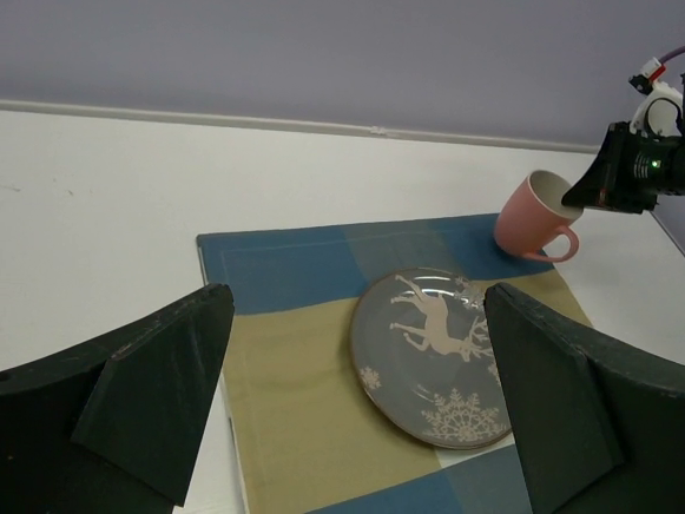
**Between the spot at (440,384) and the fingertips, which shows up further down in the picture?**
the spot at (440,384)

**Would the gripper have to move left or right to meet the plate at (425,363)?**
right

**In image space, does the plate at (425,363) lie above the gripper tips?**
no

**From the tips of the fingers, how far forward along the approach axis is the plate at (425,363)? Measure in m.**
roughly 0.125 m

